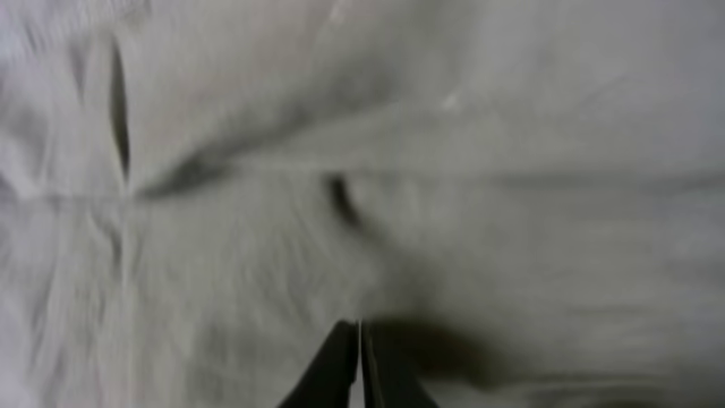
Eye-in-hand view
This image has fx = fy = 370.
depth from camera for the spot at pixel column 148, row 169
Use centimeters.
16.2 cm
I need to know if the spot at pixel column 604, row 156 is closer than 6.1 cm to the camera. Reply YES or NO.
NO
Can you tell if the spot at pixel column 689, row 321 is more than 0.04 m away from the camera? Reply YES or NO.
YES
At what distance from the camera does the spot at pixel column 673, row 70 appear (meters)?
0.083 m
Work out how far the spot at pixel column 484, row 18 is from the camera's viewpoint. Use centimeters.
9.9 cm
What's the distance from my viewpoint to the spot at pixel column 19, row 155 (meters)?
0.210 m
